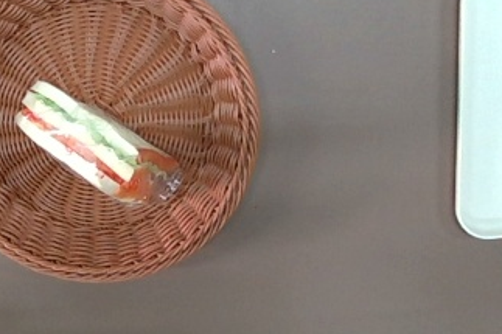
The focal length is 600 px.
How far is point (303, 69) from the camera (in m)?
0.57
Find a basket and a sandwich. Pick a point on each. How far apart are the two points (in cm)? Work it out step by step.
Basket: pixel (104, 27), depth ≈ 55.4 cm
Sandwich: pixel (95, 146), depth ≈ 48.6 cm
Offset across the image ≈ 11.0 cm
Depth offset = 55.4 − 48.6 = 6.8 cm
Total distance = √(offset across the image² + depth offset²) = √(11.0² + 6.8²) = 12.9 cm
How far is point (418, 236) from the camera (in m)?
0.60
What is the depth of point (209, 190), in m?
0.56
